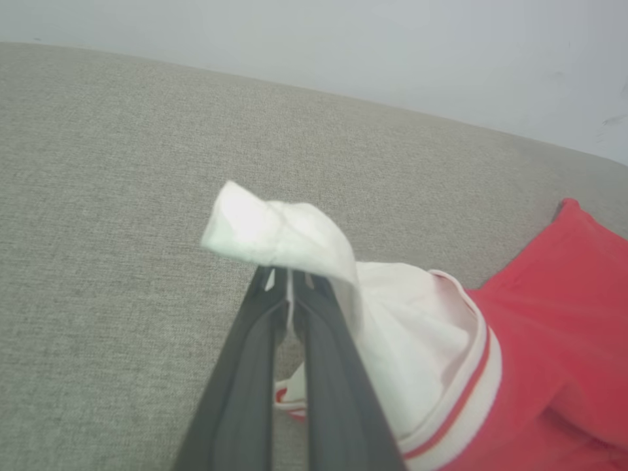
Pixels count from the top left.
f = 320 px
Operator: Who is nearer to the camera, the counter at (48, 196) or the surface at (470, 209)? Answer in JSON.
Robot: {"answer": "counter at (48, 196)"}
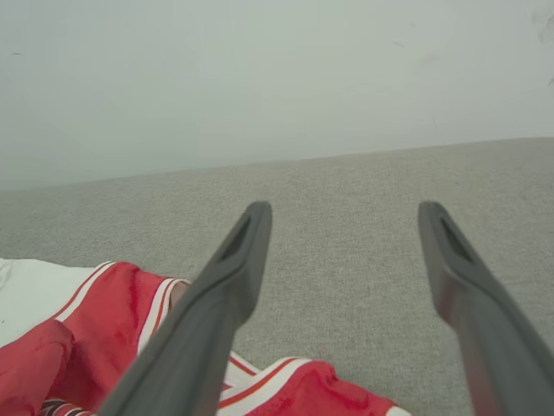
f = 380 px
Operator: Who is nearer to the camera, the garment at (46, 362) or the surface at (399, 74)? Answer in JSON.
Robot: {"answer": "garment at (46, 362)"}
